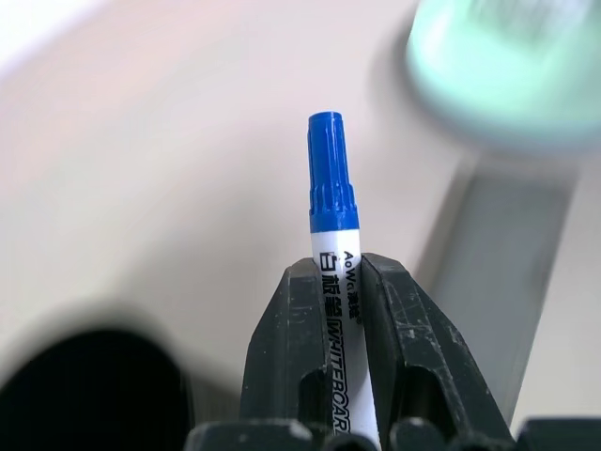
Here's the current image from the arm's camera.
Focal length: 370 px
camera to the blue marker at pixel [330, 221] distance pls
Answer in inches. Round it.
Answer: I'd estimate 4 inches.
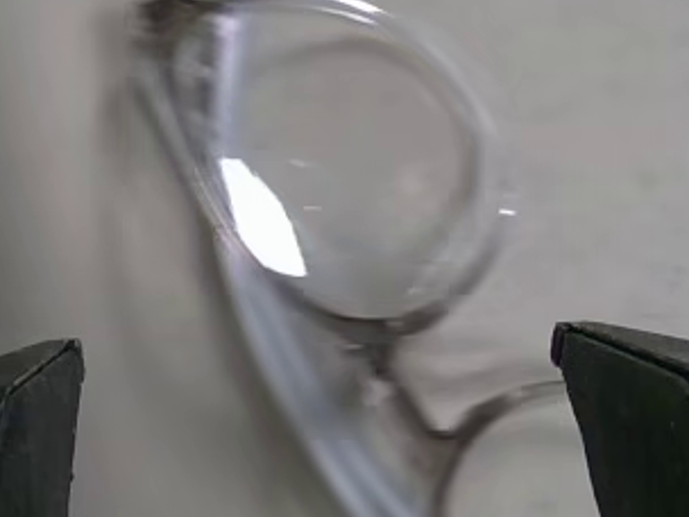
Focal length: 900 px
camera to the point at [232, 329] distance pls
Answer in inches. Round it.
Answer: I'd estimate 5 inches.
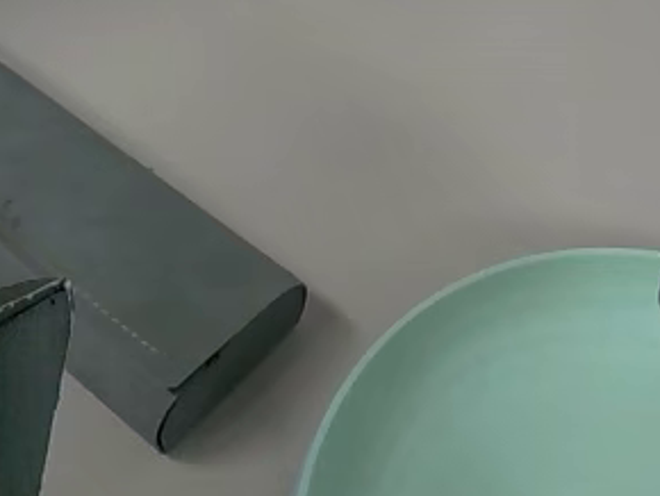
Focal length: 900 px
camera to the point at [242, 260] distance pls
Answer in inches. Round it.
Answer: I'd estimate 10 inches.
